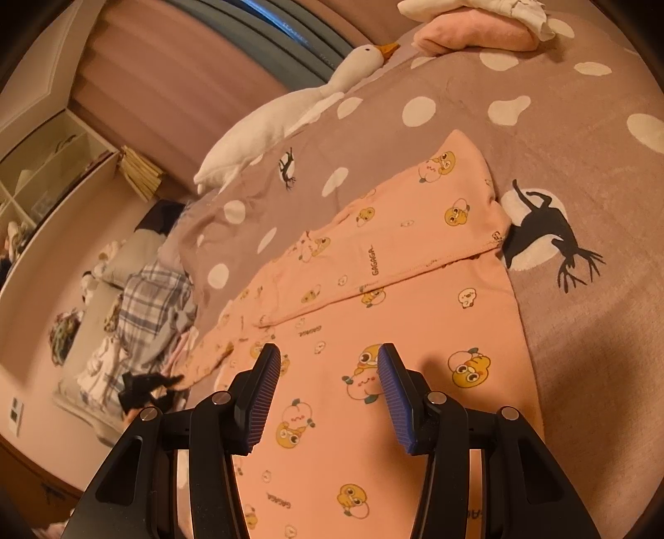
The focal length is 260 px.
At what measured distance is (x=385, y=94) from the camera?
15.00 inches

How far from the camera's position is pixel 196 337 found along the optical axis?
0.582 meters

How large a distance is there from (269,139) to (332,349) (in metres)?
0.663

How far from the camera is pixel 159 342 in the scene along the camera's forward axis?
611 mm

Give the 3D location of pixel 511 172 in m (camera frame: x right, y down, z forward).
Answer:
(0.147, -0.091, 0.156)

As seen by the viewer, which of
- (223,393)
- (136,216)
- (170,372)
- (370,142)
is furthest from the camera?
(136,216)

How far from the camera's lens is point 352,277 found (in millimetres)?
241

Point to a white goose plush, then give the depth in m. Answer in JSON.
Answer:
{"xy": [290, 108], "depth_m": 0.630}

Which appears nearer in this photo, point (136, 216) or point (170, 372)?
point (170, 372)

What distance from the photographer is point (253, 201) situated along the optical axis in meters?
0.614

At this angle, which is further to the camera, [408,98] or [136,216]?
[136,216]

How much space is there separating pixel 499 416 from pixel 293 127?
757mm

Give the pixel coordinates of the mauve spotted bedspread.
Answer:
(581, 145)

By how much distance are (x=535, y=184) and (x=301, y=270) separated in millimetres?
263

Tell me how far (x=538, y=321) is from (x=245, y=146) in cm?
78.2

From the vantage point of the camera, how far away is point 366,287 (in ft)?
0.718

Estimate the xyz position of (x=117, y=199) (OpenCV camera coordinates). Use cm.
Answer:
(-152.4, -61.3, 128.0)

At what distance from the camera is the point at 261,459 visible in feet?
0.617

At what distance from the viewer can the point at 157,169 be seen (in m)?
1.231
